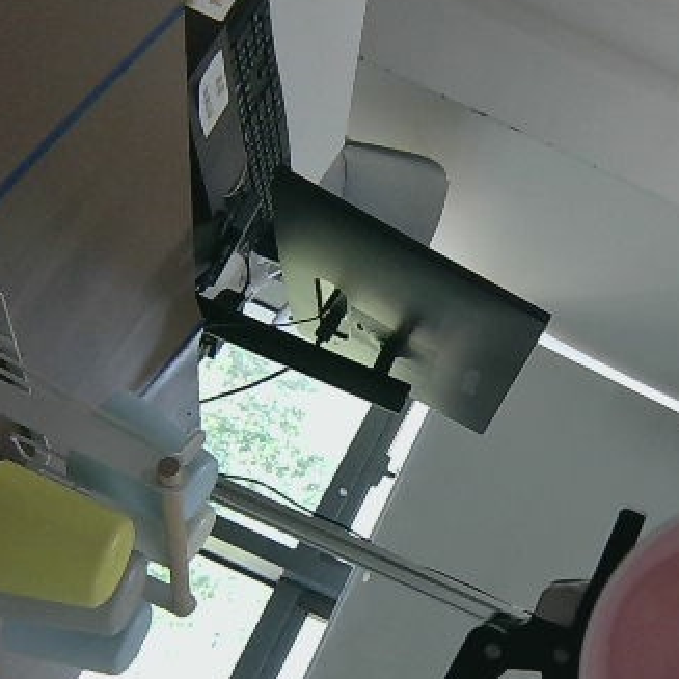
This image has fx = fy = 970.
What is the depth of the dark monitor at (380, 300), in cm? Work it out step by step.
True size ≈ 31.5 cm
Edges: (276, 243), (516, 375)
Apparent size = sqrt((516 - 276)^2 + (375 - 243)^2) = 274 px
Distance = focal length * true size / apparent size = 970 * 31.5 / 274 = 111.5 cm
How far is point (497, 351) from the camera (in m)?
1.09
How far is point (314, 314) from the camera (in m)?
1.26
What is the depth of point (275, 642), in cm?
262.9
